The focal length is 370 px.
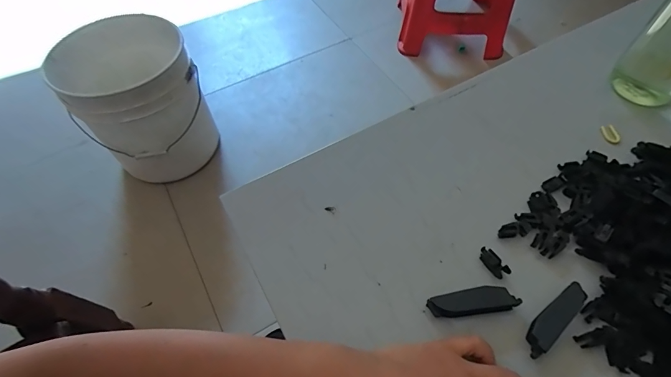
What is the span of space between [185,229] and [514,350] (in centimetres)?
109.6

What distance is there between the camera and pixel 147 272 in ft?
4.141

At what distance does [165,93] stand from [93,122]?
257mm

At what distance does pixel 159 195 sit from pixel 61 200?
285 mm

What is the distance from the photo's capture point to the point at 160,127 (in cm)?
88.2

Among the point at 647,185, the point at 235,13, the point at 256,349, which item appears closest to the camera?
the point at 256,349

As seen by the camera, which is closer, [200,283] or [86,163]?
[86,163]

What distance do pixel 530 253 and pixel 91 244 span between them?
1306 mm

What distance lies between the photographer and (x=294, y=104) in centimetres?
122.2

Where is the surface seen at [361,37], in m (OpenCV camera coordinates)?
(0.098, -0.577, 1.403)

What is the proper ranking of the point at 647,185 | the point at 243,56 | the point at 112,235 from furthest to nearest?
1. the point at 243,56
2. the point at 112,235
3. the point at 647,185

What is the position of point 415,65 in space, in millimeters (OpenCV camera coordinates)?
(302, -464, 1390)

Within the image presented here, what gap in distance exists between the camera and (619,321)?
0.296 metres

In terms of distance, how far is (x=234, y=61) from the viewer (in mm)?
1380

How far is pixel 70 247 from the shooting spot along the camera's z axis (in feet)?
3.913

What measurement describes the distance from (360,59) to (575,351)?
1175 millimetres

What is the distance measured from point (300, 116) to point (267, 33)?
0.463 metres

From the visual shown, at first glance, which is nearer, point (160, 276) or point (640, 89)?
point (640, 89)

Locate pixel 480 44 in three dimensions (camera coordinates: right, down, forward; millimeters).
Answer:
(502, -500, 1279)

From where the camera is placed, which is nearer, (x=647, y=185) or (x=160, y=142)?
(x=647, y=185)

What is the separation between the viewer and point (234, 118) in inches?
46.54

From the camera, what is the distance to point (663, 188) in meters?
0.341

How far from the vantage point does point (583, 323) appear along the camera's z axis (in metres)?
0.301
